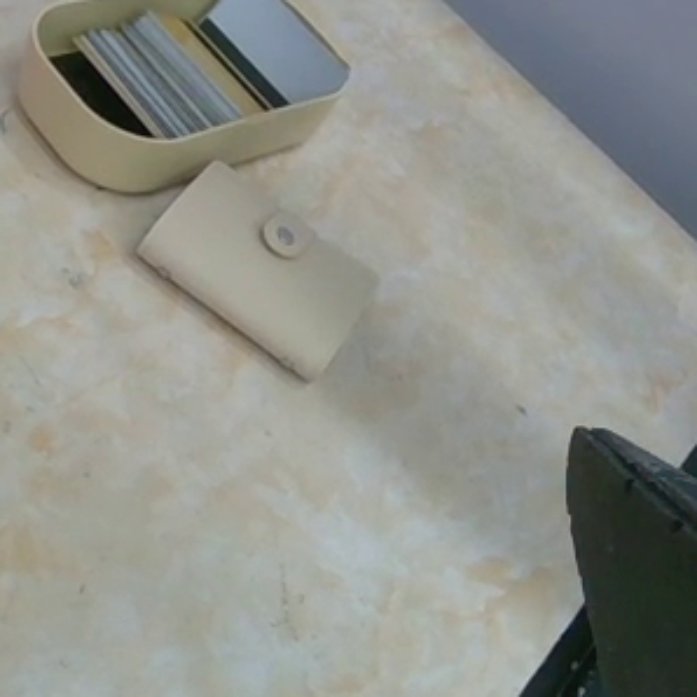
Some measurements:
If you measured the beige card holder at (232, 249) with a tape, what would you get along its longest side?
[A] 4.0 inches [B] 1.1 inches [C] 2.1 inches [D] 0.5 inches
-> [A]
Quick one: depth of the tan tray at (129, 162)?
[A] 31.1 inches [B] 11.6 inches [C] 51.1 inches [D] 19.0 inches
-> [D]
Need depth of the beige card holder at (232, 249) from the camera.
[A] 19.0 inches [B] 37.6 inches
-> [A]
